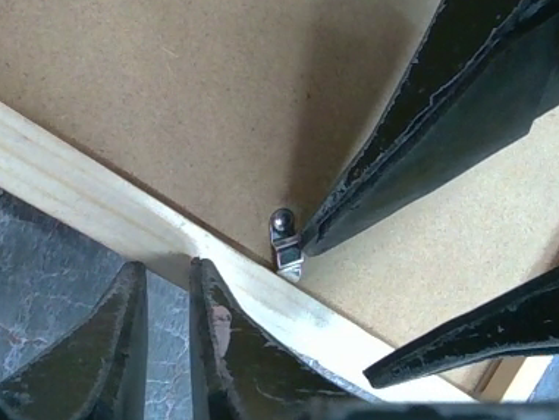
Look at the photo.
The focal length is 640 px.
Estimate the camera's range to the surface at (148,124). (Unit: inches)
5.6 inches.
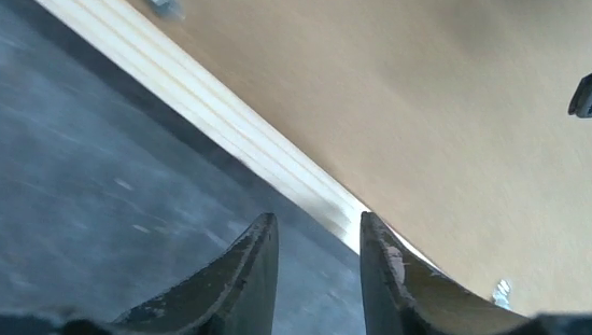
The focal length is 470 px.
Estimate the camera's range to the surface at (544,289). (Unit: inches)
8.4 inches.
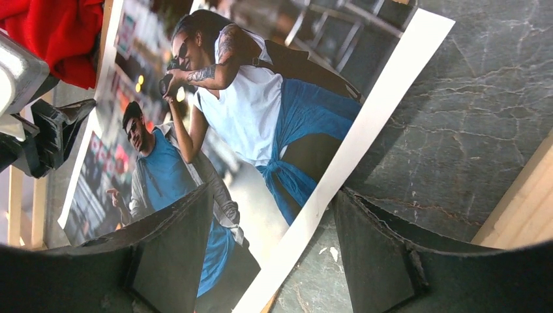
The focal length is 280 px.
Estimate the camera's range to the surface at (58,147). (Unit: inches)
9.6 inches.
